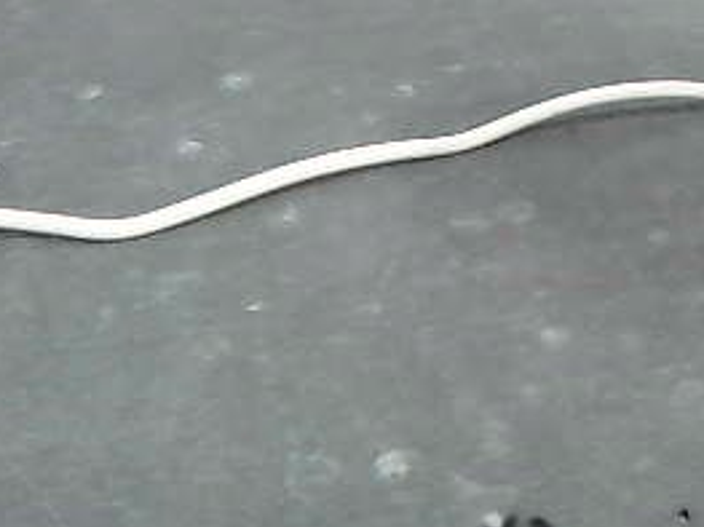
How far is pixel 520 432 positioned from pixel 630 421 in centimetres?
3.1

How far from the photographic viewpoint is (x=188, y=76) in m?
0.593

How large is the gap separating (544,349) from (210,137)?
214 millimetres

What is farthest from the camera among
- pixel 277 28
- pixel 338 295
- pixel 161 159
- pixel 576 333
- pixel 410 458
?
pixel 277 28

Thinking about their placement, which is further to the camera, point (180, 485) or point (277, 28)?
point (277, 28)

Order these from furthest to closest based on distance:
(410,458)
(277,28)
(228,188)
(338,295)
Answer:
(277,28), (228,188), (338,295), (410,458)

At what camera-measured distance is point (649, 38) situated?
23.34 inches

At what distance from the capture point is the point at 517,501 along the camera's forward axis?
0.311 meters

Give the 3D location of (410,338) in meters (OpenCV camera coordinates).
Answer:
(0.018, 0.024, 0.382)

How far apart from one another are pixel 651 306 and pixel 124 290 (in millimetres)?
177

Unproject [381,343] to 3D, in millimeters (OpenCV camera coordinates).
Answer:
(9, 25, 381)

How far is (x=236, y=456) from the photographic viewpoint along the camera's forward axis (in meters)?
0.341

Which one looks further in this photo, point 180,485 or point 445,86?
point 445,86

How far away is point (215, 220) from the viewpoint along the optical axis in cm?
46.4

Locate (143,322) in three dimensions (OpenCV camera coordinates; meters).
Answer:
(-0.067, 0.019, 0.406)

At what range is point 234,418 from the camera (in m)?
0.356

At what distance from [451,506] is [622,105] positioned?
26.6cm

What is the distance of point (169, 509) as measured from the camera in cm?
32.5

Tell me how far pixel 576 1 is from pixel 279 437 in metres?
0.383

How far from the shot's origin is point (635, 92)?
51.4cm

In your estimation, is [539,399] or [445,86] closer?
[539,399]

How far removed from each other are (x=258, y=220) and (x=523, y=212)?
98 millimetres

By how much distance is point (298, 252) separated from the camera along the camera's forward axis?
43.6cm
